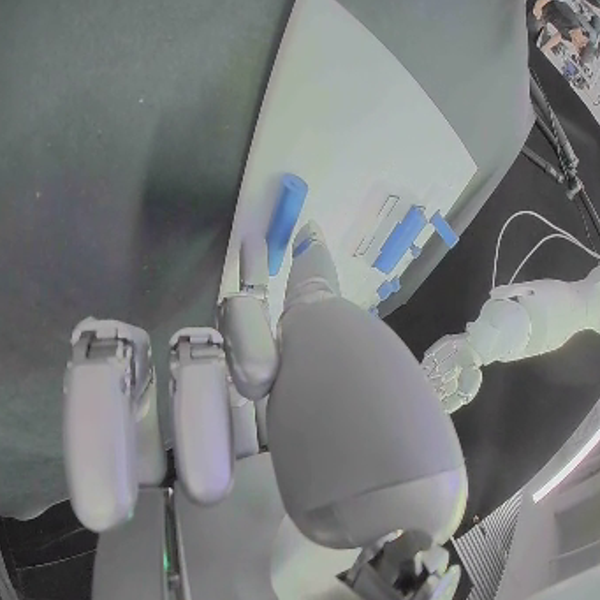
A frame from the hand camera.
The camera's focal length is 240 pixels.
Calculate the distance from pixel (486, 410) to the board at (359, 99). 116.4 centimeters
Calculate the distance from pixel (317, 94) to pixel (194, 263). 9.2 centimeters
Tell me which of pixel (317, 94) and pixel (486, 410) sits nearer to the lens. Pixel (317, 94)
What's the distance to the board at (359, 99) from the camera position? 10.7 centimeters
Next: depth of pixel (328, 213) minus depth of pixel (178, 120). 9.1 centimeters
